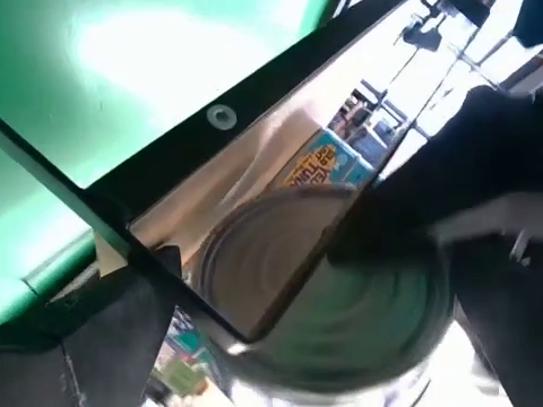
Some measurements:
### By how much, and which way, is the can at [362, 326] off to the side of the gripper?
0.3 inches right

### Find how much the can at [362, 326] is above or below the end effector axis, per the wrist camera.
0.3 inches down

